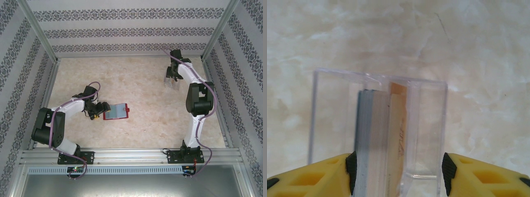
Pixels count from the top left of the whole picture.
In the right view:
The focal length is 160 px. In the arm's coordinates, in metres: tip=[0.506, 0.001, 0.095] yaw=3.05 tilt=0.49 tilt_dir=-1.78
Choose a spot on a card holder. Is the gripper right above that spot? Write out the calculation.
Card holder: at (429, 123)
Spot straight below the gripper: (394, 135)
Offset right in the image: about 0.039 m
Offset up in the image: about 0.013 m
Image right, in the arm's axes = (cos(yaw), sin(yaw)) = (cos(3.05), sin(3.05)) = (-0.996, 0.091)
Image up, in the arm's axes = (-sin(yaw), cos(yaw)) = (-0.091, -0.996)
Move = offset right * image right + offset up * image up = 0.039 * (-0.996, 0.091) + 0.013 * (-0.091, -0.996) = (-0.040, -0.009) m
Target = tip + move = (0.506, 0.001) + (-0.040, -0.009) = (0.466, -0.008) m
Distance to move = sqrt((-0.040)^2 + (-0.009)^2) = 0.041 m
Lined up (within 0.02 m)? 0.041 >= 0.02, so no
